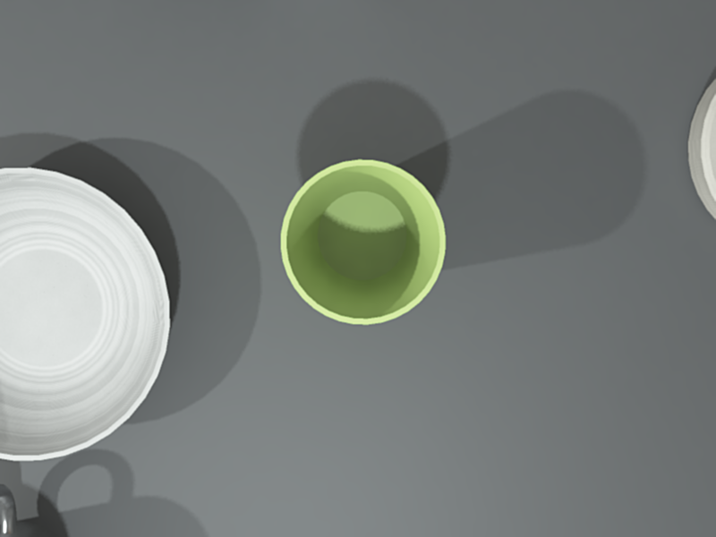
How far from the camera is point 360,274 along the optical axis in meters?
0.723

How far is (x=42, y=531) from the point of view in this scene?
73.0 centimetres

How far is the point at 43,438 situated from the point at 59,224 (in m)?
0.135

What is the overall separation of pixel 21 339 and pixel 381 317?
25.6cm

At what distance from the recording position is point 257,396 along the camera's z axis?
73.2 centimetres

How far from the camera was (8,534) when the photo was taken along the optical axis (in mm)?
709

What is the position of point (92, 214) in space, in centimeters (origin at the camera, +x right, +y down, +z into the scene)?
(-16.6, -3.4, 70.0)

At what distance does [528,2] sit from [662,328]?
22.9 centimetres

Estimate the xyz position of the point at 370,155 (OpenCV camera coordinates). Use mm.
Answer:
(8, -73, 722)

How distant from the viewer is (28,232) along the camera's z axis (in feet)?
2.358

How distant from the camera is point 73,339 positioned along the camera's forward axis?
0.726 m

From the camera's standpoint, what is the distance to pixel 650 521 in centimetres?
73.8

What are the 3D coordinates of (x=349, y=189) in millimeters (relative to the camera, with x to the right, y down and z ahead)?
(-5, -50, 702)

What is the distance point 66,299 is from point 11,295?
0.036 m

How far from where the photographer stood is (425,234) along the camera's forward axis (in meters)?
0.656

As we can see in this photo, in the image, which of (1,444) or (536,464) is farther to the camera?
(536,464)

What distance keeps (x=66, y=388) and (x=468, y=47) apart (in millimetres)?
340

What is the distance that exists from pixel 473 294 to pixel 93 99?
276 millimetres

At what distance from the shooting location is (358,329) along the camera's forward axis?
2.394ft
